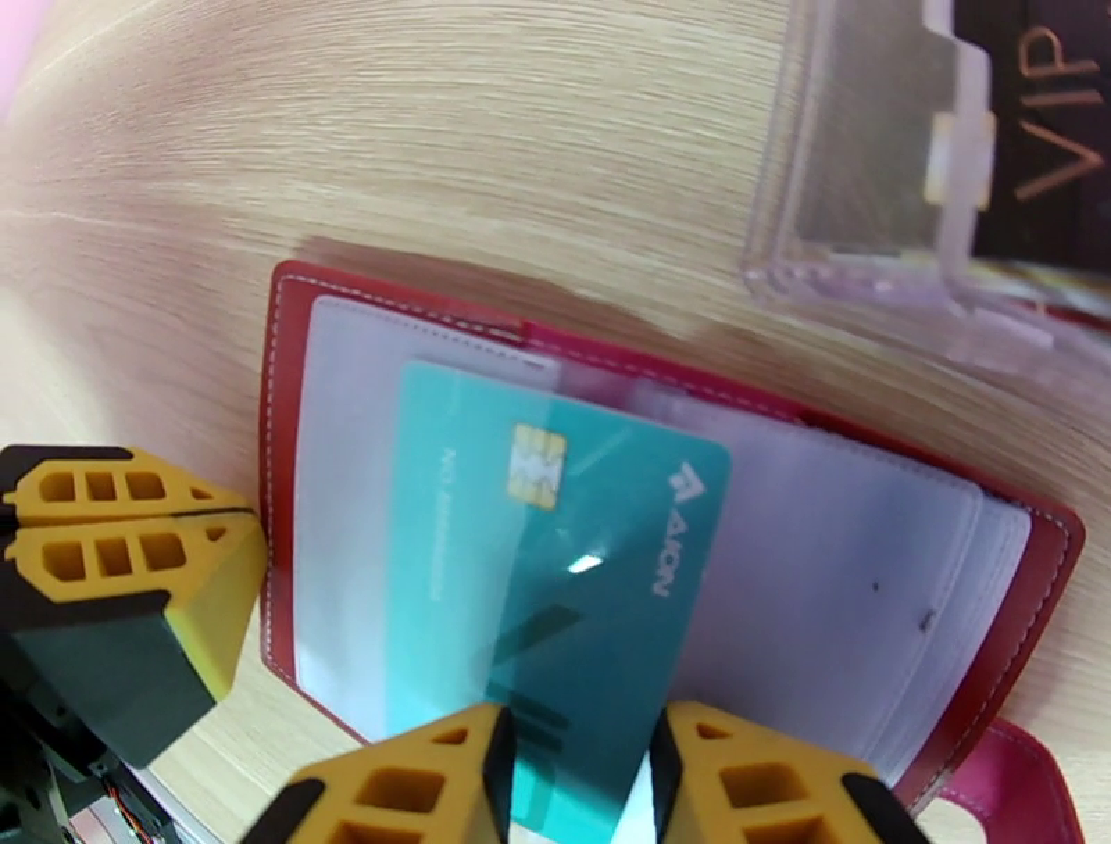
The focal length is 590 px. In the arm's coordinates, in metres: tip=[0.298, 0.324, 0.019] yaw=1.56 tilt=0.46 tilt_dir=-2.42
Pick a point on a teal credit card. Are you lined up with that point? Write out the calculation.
Teal credit card: at (553, 519)
Spot straight below the gripper: (587, 726)
Offset right in the picture ~ -0.005 m
Offset up in the picture ~ 0.037 m
Picture right, in the arm's axes = (cos(yaw), sin(yaw)) = (cos(1.56), sin(1.56)) = (0.011, 1.000)
Picture up, in the arm's axes = (-sin(yaw), cos(yaw)) = (-1.000, 0.011)
Move = offset right * picture right + offset up * picture up = -0.005 * (0.011, 1.000) + 0.037 * (-1.000, 0.011) = (-0.037, -0.005) m
New position = tip + move = (0.298, 0.324) + (-0.037, -0.005) = (0.261, 0.319) m
Length of the move = sqrt((-0.037)**2 + (-0.005)**2) = 0.037 m
Lined up (within 0.02 m)? 0.037 >= 0.02, so no
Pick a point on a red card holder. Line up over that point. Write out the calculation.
Red card holder: at (1054, 540)
Spot straight below the gripper: (587, 726)
Offset right in the picture ~ 0.076 m
Offset up in the picture ~ 0.036 m
Picture right, in the arm's axes = (cos(yaw), sin(yaw)) = (cos(1.56), sin(1.56)) = (0.011, 1.000)
Picture up, in the arm's axes = (-sin(yaw), cos(yaw)) = (-1.000, 0.011)
Move = offset right * picture right + offset up * picture up = 0.076 * (0.011, 1.000) + 0.036 * (-1.000, 0.011) = (-0.035, 0.076) m
New position = tip + move = (0.298, 0.324) + (-0.035, 0.076) = (0.263, 0.400) m
Length of the move = sqrt((-0.035)**2 + 0.076**2) = 0.084 m
Lined up to begin with (within 0.02 m)? 0.084 >= 0.02, so no
